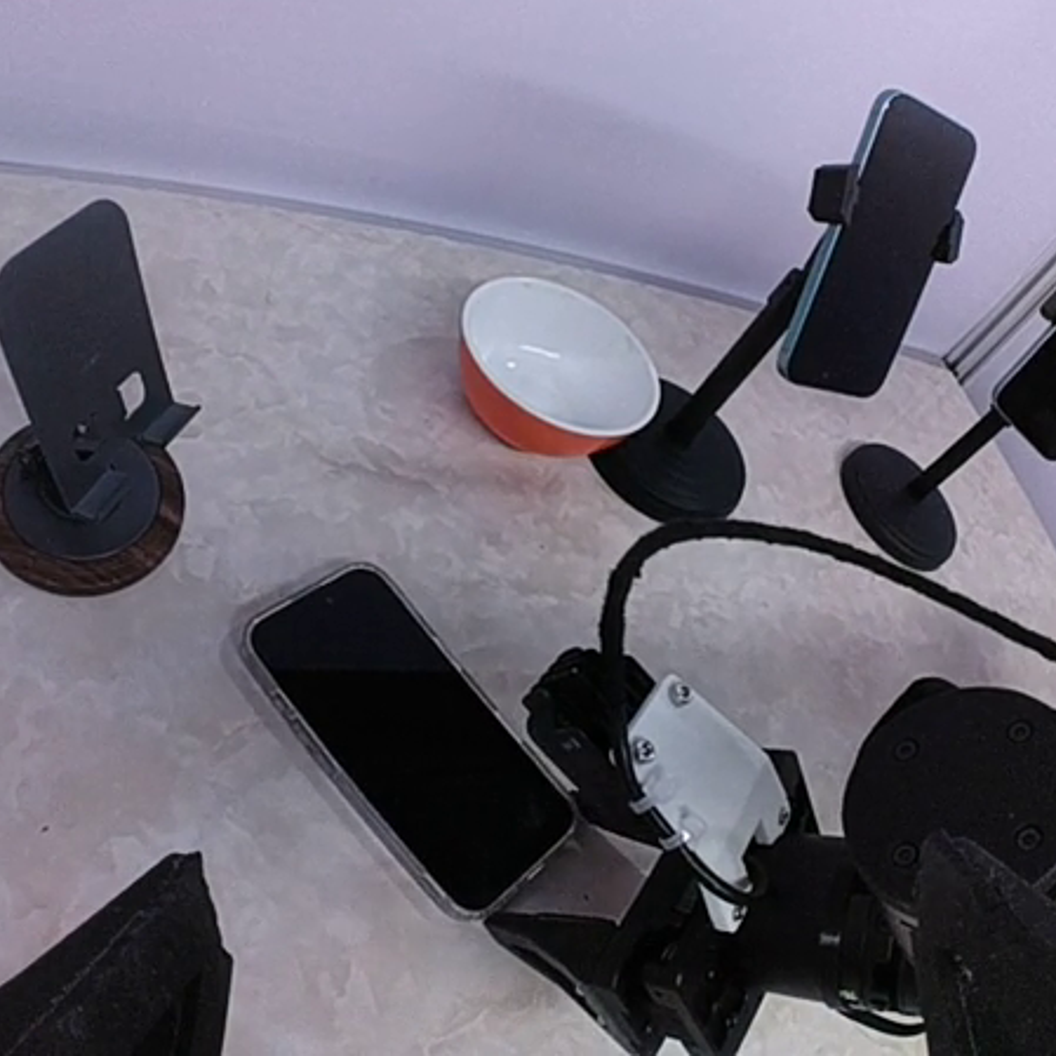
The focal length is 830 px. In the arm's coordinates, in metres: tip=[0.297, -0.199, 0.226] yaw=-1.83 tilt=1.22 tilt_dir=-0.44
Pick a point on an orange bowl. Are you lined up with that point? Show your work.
Orange bowl: at (558, 375)
Spot straight below the gripper: (286, 1014)
Offset right in the image ≈ 0.097 m
Offset up in the image ≈ 0.349 m
Image right, in the arm's axes = (cos(yaw), sin(yaw)) = (cos(-1.83), sin(-1.83)) = (-0.256, -0.967)
Image up, in the arm's axes = (-sin(yaw), cos(yaw)) = (0.967, -0.256)
Move = offset right * image right + offset up * image up = 0.097 * (-0.256, -0.967) + 0.349 * (0.967, -0.256) = (0.313, -0.183) m
Target = tip + move = (0.297, -0.199) + (0.313, -0.183) = (0.610, -0.382) m
Length of the move = sqrt(0.313^2 + (-0.183)^2) = 0.363 m
Lined up (within 0.02 m)? 0.363 >= 0.02, so no
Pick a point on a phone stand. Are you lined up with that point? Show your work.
Phone stand: at (81, 492)
Spot straight below the gripper: (286, 1014)
Offset right in the image ≈ -0.113 m
Offset up in the image ≈ 0.155 m
Image right, in the arm's axes = (cos(yaw), sin(yaw)) = (cos(-1.83), sin(-1.83)) = (-0.256, -0.967)
Image up, in the arm's axes = (-sin(yaw), cos(yaw)) = (0.967, -0.256)
Move = offset right * image right + offset up * image up = -0.113 * (-0.256, -0.967) + 0.155 * (0.967, -0.256) = (0.179, 0.070) m
Target = tip + move = (0.297, -0.199) + (0.179, 0.070) = (0.476, -0.129) m
Length of the move = sqrt(0.179^2 + 0.070^2) = 0.192 m
Lined up (within 0.02 m)? 0.192 >= 0.02, so no
